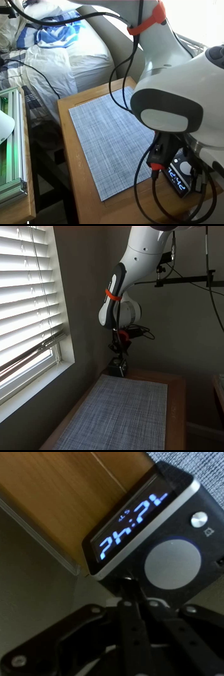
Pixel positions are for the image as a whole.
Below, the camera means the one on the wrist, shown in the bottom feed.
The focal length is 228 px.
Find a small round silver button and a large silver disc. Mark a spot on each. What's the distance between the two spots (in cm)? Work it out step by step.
Small round silver button: pixel (199, 519), depth ~ 15.0 cm
Large silver disc: pixel (173, 564), depth ~ 16.2 cm
Difference across the image ~ 3.2 cm
Depth difference = 16.2 - 15.0 = 1.2 cm
Straight-line distance = sqrt(difference across the image**2 + depth difference**2) = sqrt(3.2**2 + 1.2**2) = 3.4 cm
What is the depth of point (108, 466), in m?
0.200
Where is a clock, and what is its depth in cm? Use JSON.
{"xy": [171, 529], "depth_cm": 15.5}
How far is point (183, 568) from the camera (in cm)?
16.3
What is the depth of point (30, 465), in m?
0.201
